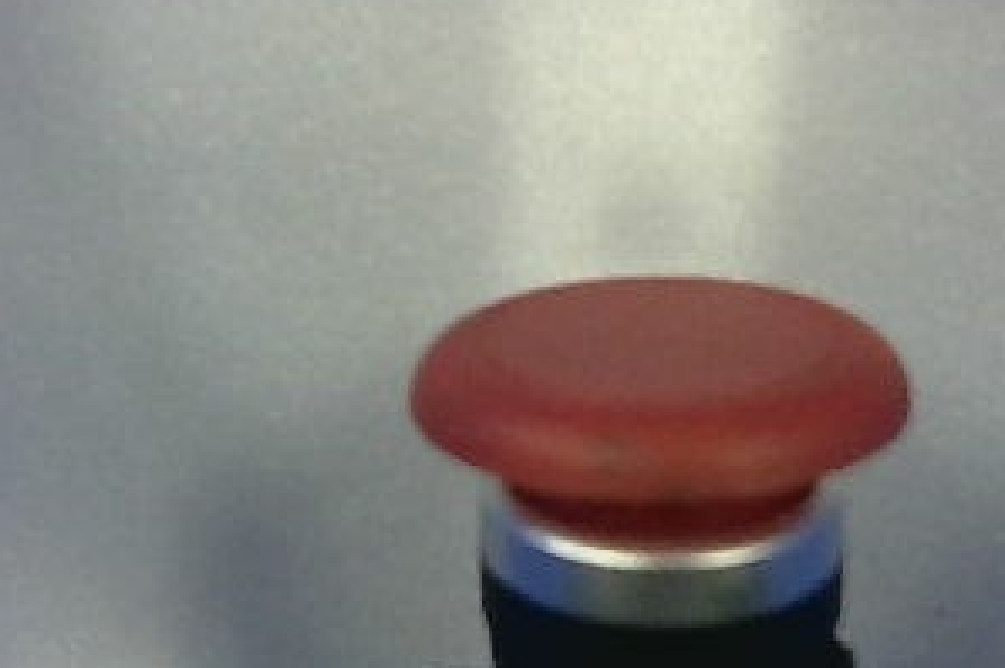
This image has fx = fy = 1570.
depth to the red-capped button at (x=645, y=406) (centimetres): 12.6
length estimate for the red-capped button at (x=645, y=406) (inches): 1.7
